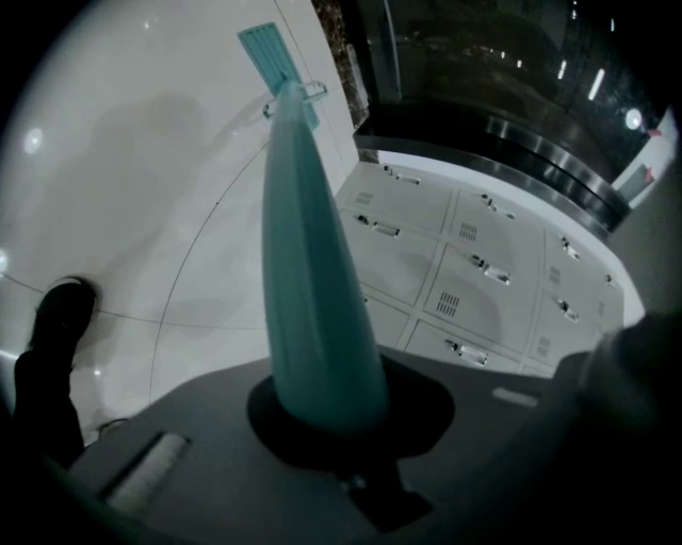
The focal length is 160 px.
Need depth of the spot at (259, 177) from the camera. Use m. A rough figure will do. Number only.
0.36
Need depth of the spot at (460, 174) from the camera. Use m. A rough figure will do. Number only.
0.54
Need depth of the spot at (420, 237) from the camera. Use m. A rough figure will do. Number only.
0.54
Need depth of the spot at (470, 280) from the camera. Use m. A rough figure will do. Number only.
0.45
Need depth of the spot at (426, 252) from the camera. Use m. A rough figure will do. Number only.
0.52
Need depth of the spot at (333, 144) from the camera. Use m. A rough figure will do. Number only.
0.52
